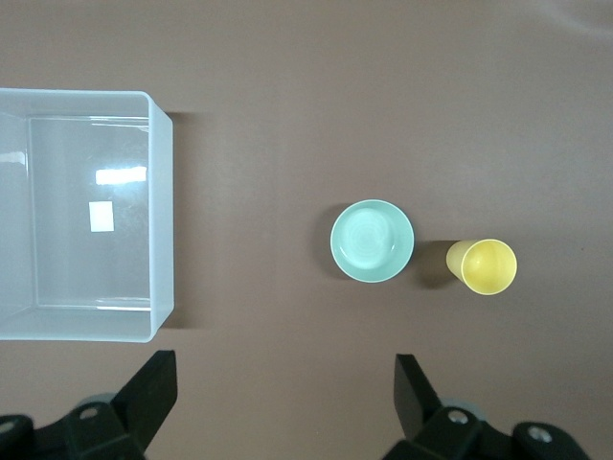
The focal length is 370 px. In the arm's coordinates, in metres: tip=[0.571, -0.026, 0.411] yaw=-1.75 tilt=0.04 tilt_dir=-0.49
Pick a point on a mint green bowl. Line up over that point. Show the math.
Mint green bowl: at (373, 240)
Going straight down, the gripper lands at: (299, 261)
Offset right in the picture ~ 0.114 m
Offset up in the picture ~ 0.032 m
Picture right, in the arm's axes = (cos(yaw), sin(yaw)) = (cos(-1.75), sin(-1.75)) = (-0.178, -0.984)
Picture up, in the arm's axes = (-sin(yaw), cos(yaw)) = (0.984, -0.178)
Move = offset right * picture right + offset up * picture up = 0.114 * (-0.178, -0.984) + 0.032 * (0.984, -0.178) = (0.011, -0.118) m
Goal = tip + move = (0.571, -0.026) + (0.011, -0.118) = (0.582, -0.144) m
Length of the move = sqrt(0.011**2 + (-0.118)**2) = 0.119 m
Lined up to begin with (within 0.02 m)? 0.119 >= 0.02, so no
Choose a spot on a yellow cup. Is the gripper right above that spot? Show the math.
Yellow cup: at (487, 266)
Going straight down, the gripper lands at: (299, 261)
Offset right in the picture ~ 0.265 m
Offset up in the picture ~ -0.005 m
Picture right, in the arm's axes = (cos(yaw), sin(yaw)) = (cos(-1.75), sin(-1.75)) = (-0.178, -0.984)
Picture up, in the arm's axes = (-sin(yaw), cos(yaw)) = (0.984, -0.178)
Move = offset right * picture right + offset up * picture up = 0.265 * (-0.178, -0.984) + (-0.005) * (0.984, -0.178) = (-0.052, -0.260) m
Goal = tip + move = (0.571, -0.026) + (-0.052, -0.260) = (0.519, -0.286) m
Length of the move = sqrt((-0.052)**2 + (-0.260)**2) = 0.265 m
Lined up (within 0.02 m)? 0.265 >= 0.02, so no
